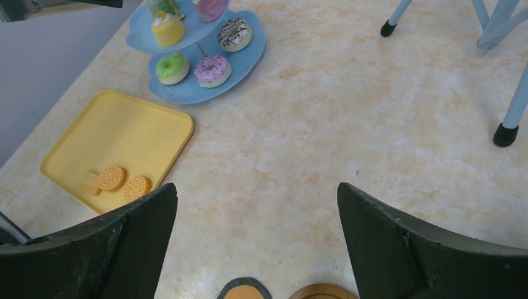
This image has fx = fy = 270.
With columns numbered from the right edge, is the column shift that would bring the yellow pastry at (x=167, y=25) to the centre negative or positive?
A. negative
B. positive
A
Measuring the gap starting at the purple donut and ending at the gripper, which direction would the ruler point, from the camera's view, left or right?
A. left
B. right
B
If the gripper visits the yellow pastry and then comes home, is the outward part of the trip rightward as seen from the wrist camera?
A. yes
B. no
B
